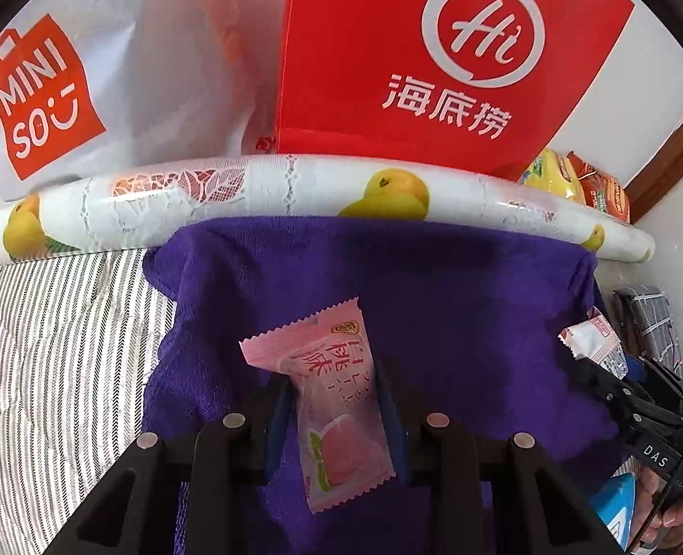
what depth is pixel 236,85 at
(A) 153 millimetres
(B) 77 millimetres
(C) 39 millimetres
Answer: (A)
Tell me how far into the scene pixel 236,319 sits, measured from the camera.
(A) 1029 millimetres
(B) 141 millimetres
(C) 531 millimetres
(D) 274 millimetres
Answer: (B)
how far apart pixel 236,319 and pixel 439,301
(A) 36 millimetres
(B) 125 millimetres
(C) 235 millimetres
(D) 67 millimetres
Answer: (B)
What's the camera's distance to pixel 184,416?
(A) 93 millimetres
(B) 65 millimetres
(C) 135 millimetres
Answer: (A)
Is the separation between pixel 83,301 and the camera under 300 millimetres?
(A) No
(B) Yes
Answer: (B)
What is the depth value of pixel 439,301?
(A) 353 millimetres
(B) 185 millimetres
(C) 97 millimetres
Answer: (B)
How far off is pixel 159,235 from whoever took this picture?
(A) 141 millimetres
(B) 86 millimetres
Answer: (A)
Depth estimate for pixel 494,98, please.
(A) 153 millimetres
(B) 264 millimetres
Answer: (A)
